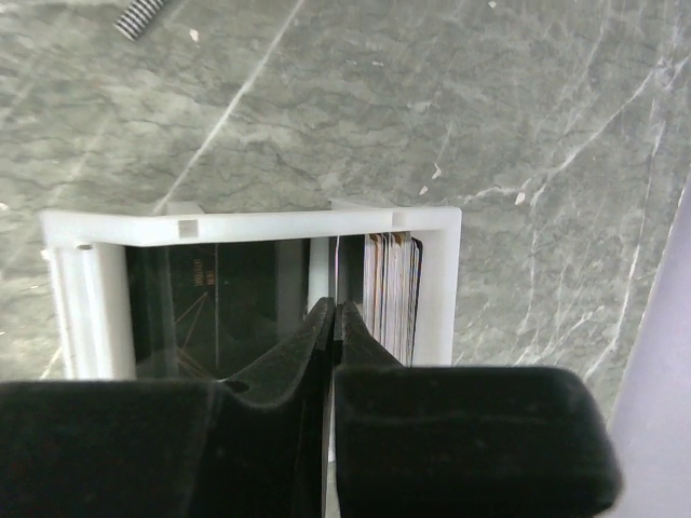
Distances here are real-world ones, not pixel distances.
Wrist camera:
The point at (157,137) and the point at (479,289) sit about 9.4 in from each other.
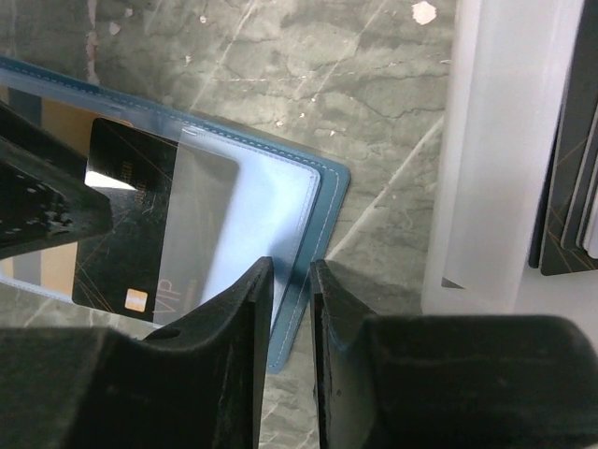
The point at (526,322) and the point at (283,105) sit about 4.6 in from each other.
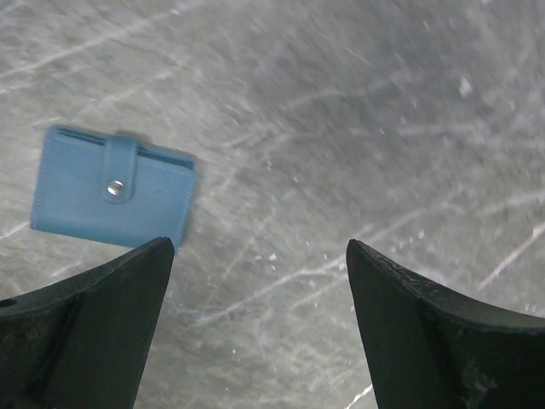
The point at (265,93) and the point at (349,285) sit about 7.6 in from each other.
